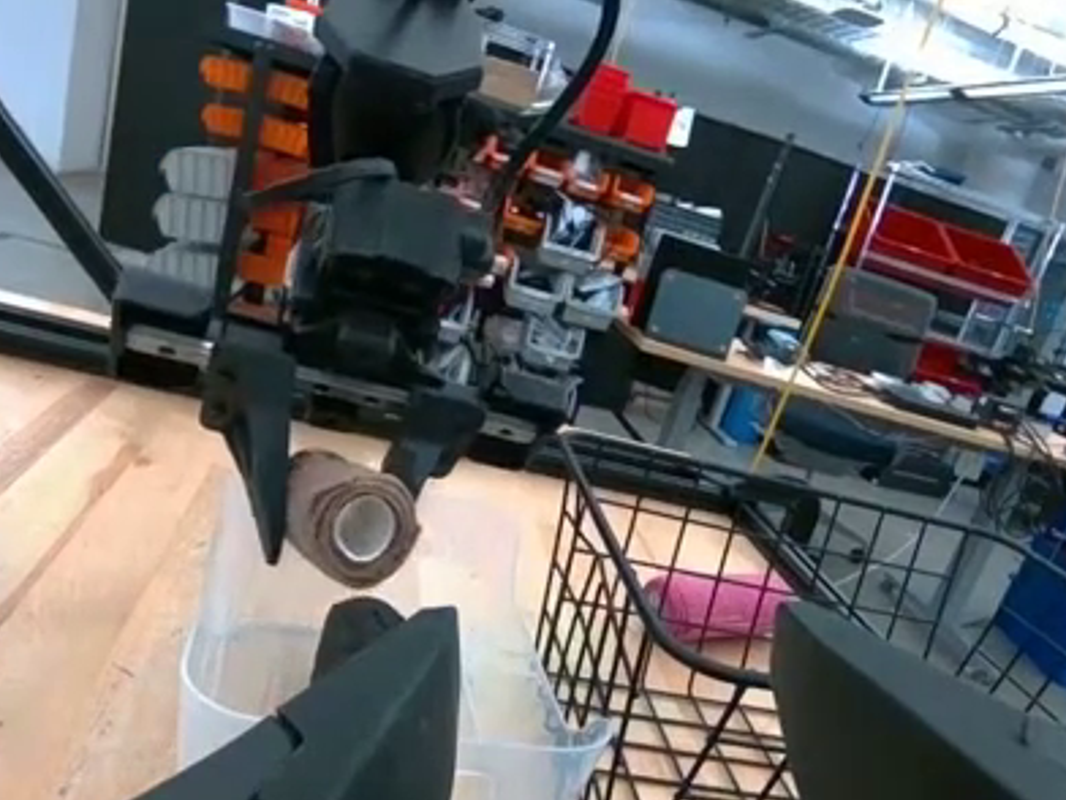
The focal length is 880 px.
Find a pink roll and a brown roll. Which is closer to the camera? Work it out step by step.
Pink roll: pixel (708, 608), depth ≈ 58.8 cm
Brown roll: pixel (352, 507), depth ≈ 30.6 cm
Comparison: 30.6 < 58.8
Closer to the camera: brown roll
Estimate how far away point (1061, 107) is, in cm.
455.7
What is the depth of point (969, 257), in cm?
368.6
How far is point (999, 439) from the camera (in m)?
2.546
